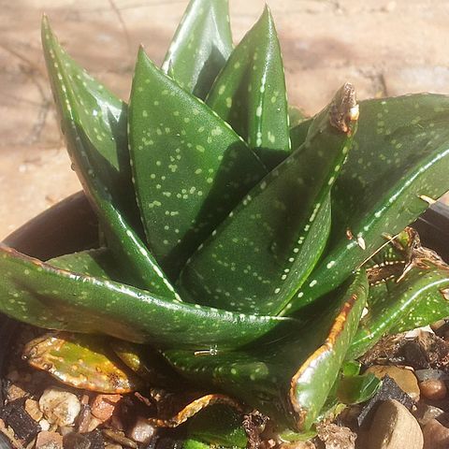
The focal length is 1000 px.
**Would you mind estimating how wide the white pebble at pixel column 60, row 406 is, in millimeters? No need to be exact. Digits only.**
10

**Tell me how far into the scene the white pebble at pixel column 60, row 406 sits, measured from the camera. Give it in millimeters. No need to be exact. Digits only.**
283

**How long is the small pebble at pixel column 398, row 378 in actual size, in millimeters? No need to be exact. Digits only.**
15

